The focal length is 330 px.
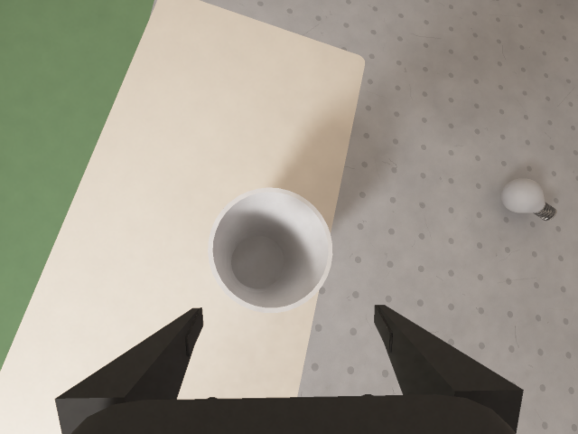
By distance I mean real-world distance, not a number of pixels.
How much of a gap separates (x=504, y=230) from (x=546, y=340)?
0.408ft

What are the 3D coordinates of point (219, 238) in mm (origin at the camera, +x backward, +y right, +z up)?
(-227, -48, -15)

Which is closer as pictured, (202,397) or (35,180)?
(202,397)

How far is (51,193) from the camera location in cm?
113.2

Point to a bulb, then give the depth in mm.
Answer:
(526, 199), 348 mm

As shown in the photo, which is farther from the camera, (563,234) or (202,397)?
(563,234)

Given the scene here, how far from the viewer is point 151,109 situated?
331mm

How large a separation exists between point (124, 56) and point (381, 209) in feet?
4.42

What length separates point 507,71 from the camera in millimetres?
427

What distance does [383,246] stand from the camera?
344 mm

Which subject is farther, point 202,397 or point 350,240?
point 350,240

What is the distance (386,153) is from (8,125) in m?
1.37

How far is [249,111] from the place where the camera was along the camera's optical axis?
35.0 cm

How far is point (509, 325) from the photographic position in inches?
13.78

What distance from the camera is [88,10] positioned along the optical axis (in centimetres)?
130.2

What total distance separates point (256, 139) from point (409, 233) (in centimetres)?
19.1

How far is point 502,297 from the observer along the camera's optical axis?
0.36m

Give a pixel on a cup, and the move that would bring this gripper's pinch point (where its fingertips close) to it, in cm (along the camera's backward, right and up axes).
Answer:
(270, 250), offset (-17.3, -1.8, 1.1)

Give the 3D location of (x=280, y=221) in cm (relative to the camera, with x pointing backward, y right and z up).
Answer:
(-26.9, -0.7, -0.3)
